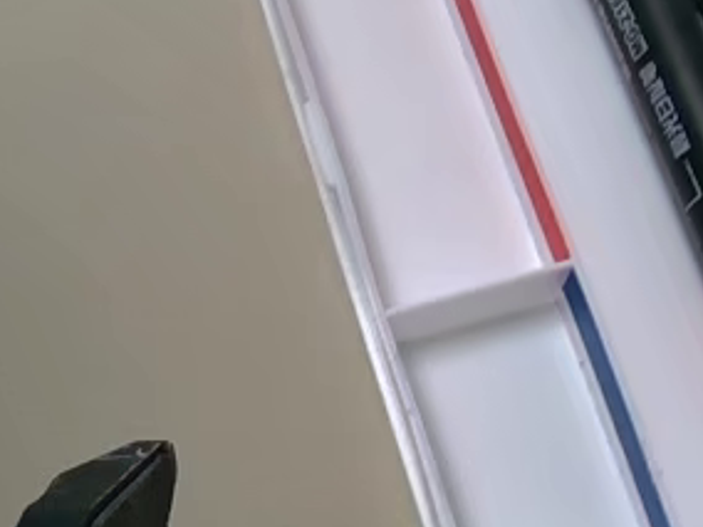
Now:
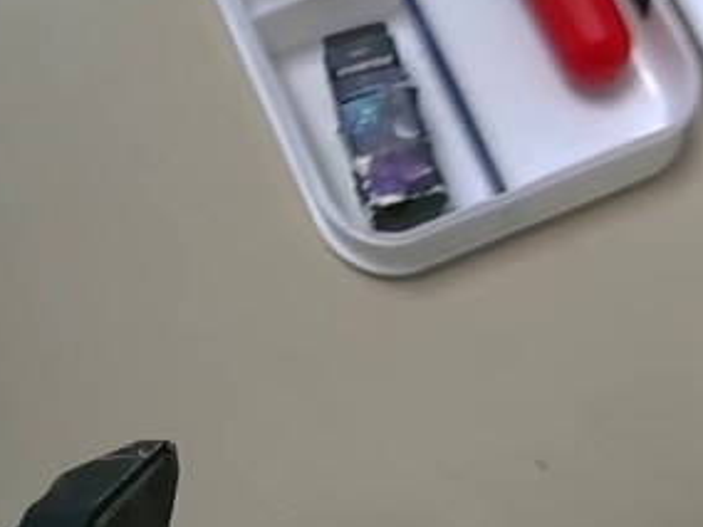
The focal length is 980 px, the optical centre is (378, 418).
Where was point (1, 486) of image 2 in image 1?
out of view
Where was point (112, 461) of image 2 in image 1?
on the gripper
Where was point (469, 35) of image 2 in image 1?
[647, 358]
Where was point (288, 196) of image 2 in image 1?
out of view
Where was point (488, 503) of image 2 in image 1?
out of view
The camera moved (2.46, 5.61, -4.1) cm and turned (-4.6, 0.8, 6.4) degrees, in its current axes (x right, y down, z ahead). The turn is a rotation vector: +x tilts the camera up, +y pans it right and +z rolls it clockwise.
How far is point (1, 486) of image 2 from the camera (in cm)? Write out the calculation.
Match in image 1: out of view, so can't triangulate
Depth by eye ≈ 20.6 cm
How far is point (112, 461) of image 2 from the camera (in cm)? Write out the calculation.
Match in image 1: it moves with the camera, so can't triangulate
Depth by eye ≈ 11.2 cm
